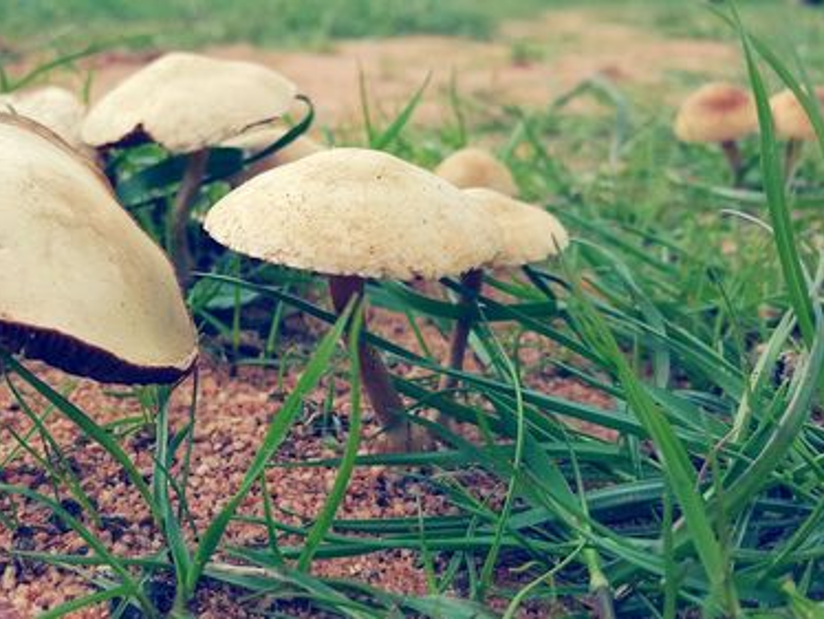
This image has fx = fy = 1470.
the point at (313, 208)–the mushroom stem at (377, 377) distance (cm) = 4.0
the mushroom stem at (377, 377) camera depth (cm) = 23.1
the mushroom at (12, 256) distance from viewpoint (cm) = 19.2
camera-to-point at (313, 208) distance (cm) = 20.1
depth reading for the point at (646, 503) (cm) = 21.4
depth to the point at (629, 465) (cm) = 22.2
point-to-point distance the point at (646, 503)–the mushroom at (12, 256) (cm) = 9.7
